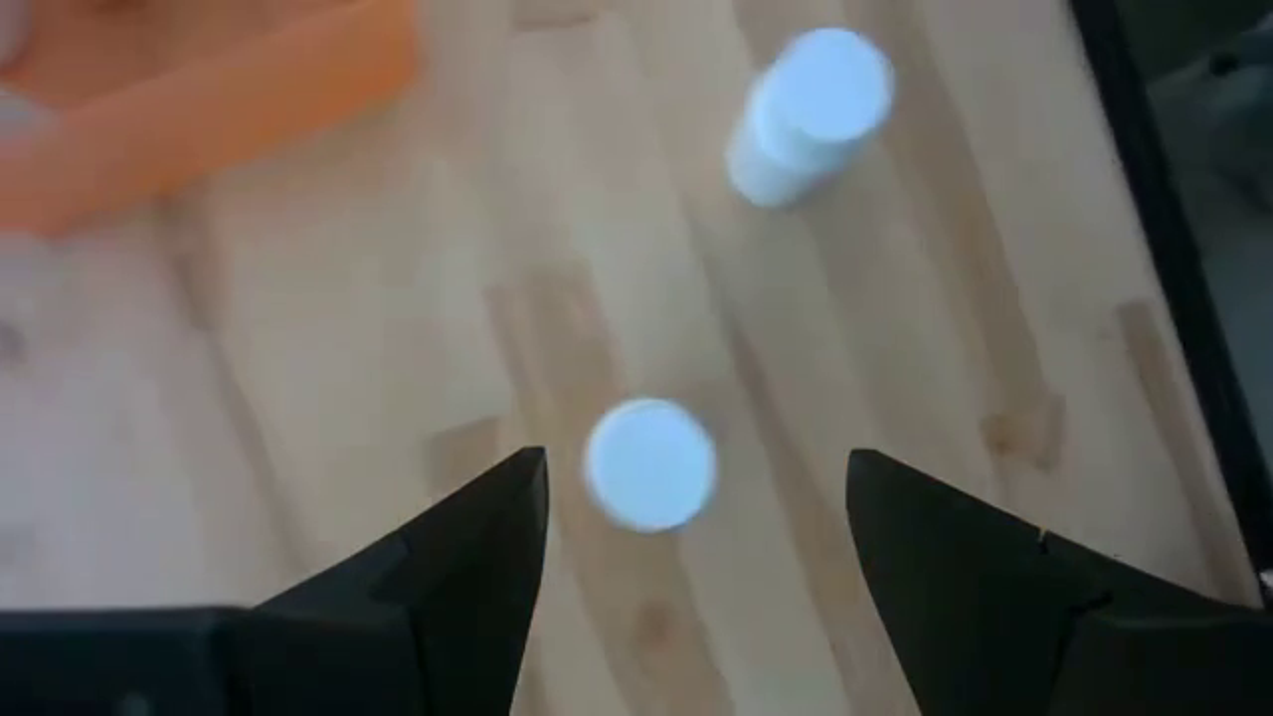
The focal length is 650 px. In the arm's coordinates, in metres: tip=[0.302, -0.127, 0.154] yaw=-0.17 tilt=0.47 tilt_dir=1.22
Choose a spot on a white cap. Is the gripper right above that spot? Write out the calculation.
White cap: pixel (651, 454)
Going straight down, the gripper lands at: (653, 459)
Error right in the picture ≈ -0.001 m
Error up in the picture ≈ 0.002 m
Picture right, in the arm's axes = (cos(yaw), sin(yaw)) = (cos(-0.17), sin(-0.17)) = (0.986, -0.169)
Picture up, in the arm's axes = (-sin(yaw), cos(yaw)) = (0.169, 0.986)
Move = error right × picture right + error up × picture up = -0.001 × (0.986, -0.169) + 0.002 × (0.169, 0.986) = (-0.001, 0.002) m
Goal = tip + move = (0.302, -0.127) + (-0.001, 0.002) = (0.301, -0.125) m
Distance to move = √((-0.001)² + 0.002²) = 0.002 m
Lined up (within 0.02 m)? 0.002 < 0.02, so yes
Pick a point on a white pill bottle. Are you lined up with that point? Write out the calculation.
White pill bottle: pixel (820, 100)
Going straight down, the gripper lands at: (653, 459)
Error right in the picture ≈ 0.051 m
Error up in the picture ≈ 0.110 m
Picture right, in the arm's axes = (cos(yaw), sin(yaw)) = (cos(-0.17), sin(-0.17)) = (0.986, -0.169)
Picture up, in the arm's axes = (-sin(yaw), cos(yaw)) = (0.169, 0.986)
Move = error right × picture right + error up × picture up = 0.051 × (0.986, -0.169) + 0.110 × (0.169, 0.986) = (0.069, 0.100) m
Goal = tip + move = (0.302, -0.127) + (0.069, 0.100) = (0.371, -0.027) m
Distance to move = √(0.069² + 0.100²) = 0.121 m
Lined up (within 0.02 m)? 0.121 ≥ 0.02, so no
